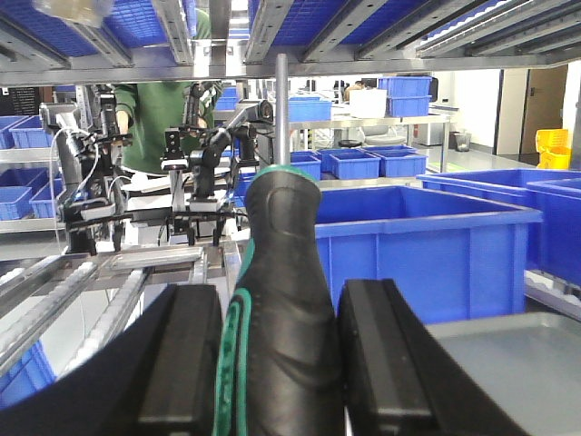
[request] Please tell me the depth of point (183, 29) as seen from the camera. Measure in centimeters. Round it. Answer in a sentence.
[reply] It's roughly 81 cm from the lens.
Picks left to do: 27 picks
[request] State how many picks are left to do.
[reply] 27 picks
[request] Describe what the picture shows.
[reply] A black gripper holds a black and teal handle upright, with blue bins, metal racks and dark robot arms in the background.
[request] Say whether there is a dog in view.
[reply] No, there's no dog.
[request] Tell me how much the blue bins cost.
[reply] I can't tell the price of the blue bins from a photo.
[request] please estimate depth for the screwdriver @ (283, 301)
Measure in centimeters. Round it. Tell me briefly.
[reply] Close to 11 cm.
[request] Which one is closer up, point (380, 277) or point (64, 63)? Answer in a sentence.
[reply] That's point (380, 277).
